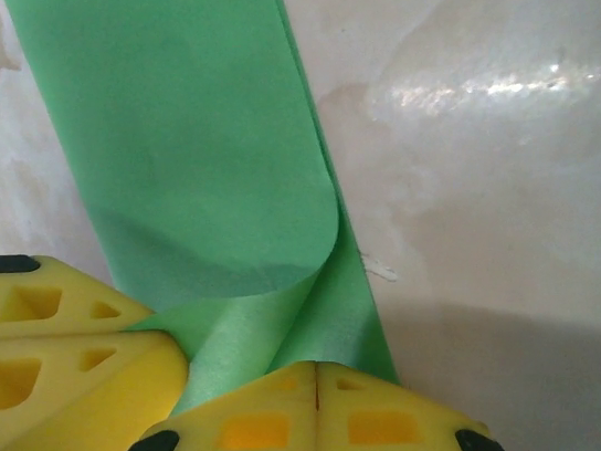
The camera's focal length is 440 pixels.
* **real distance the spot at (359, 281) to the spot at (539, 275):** 3.1 cm
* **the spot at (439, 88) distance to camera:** 6.2 cm
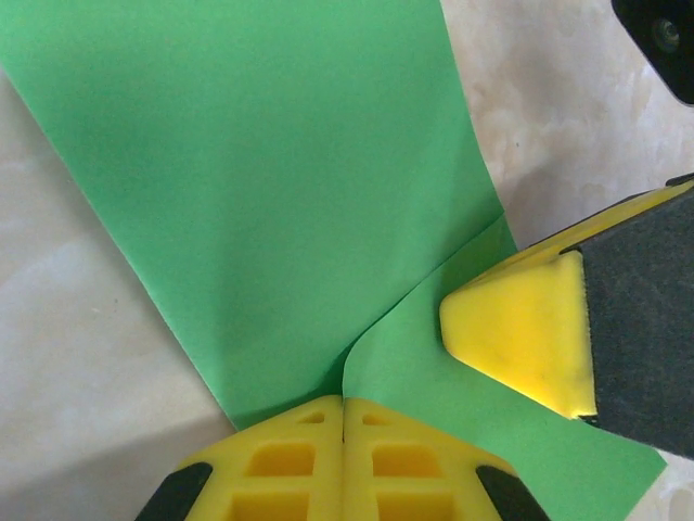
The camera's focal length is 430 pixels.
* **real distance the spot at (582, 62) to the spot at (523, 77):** 4.2 cm
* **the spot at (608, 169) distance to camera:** 17.0 cm
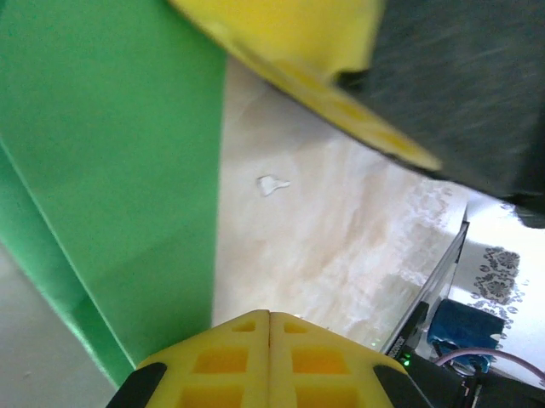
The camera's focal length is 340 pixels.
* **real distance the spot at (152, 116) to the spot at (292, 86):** 2.9 cm
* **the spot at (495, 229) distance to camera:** 53.3 cm
